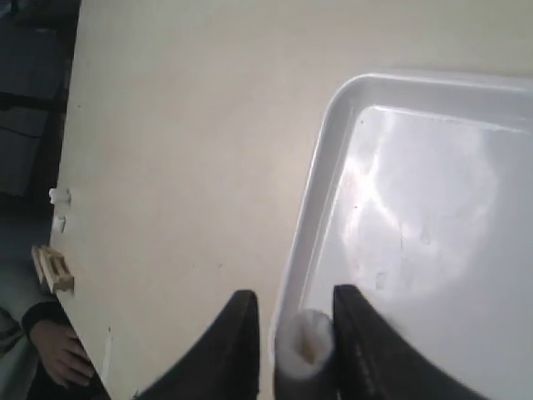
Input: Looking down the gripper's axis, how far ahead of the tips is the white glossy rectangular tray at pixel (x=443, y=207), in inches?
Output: around 3in
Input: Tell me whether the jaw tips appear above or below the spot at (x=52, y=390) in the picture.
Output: above
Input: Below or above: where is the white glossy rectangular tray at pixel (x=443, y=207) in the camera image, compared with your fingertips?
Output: above
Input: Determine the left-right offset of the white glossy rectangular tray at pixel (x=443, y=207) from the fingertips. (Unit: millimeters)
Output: right by 68mm
